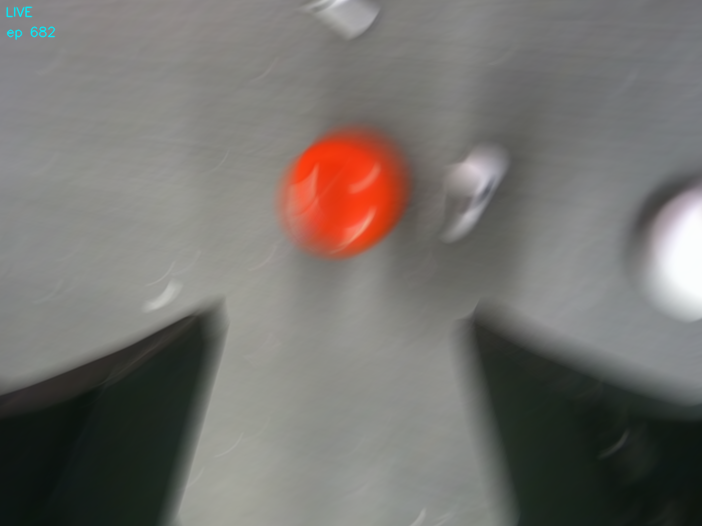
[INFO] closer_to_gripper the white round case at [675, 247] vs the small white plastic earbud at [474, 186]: small white plastic earbud
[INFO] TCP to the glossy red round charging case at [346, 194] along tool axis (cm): 5.1
